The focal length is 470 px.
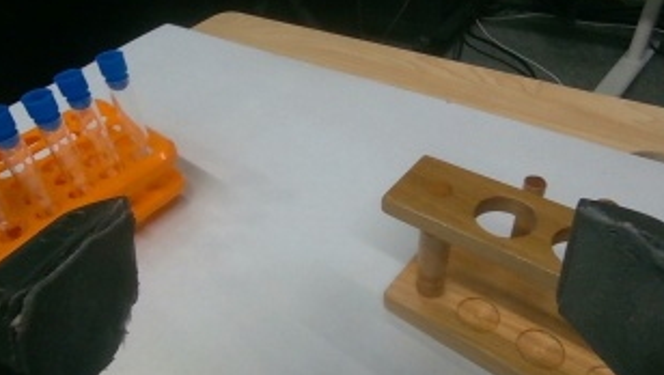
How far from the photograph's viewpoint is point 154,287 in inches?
11.16

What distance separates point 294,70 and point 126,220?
40.9 cm

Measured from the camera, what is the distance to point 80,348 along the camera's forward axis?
2.65 inches

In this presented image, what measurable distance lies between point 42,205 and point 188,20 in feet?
4.202

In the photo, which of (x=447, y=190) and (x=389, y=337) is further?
(x=389, y=337)

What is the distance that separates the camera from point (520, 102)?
16.63 inches

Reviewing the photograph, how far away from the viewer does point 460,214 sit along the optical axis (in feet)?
0.618

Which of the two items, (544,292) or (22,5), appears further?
(22,5)

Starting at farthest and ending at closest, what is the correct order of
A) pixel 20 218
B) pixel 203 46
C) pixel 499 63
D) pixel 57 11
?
pixel 499 63 → pixel 57 11 → pixel 203 46 → pixel 20 218

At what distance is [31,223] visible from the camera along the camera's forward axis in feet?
0.869

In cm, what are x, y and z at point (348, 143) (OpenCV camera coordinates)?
(1.2, -3.5, 37.1)

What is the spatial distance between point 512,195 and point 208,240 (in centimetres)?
19.6

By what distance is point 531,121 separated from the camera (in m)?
0.400

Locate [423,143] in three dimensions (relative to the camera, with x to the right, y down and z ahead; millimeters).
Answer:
(68, -33, 361)

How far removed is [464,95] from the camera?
17.30 inches

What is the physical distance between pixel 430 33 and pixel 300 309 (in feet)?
5.170

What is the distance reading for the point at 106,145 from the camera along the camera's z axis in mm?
284

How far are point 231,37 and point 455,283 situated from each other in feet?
1.519

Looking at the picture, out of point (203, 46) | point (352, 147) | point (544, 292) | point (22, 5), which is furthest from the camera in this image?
point (22, 5)

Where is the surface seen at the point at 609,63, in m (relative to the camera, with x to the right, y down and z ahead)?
(0.896, -0.403, 1.586)

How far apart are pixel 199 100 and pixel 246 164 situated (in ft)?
0.399

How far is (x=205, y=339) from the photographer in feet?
0.830
